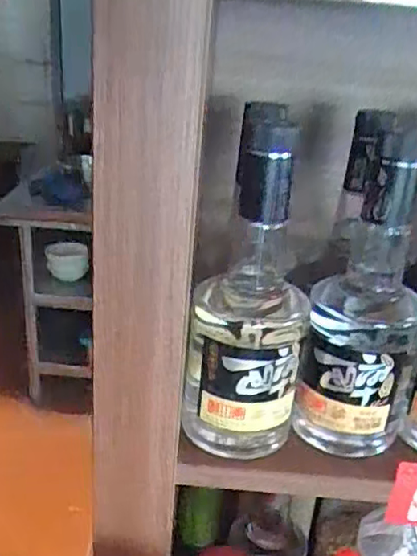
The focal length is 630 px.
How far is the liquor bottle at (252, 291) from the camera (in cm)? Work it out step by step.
Edge pixels: (270, 119), (234, 460)
True size ≈ 23.2 cm
Apparent size = √((270 − 234)² + (460 − 119)²) = 343 px
Distance = focal length × true size ÷ apparent size = 630 × 23.2 ÷ 343 = 42.6 cm
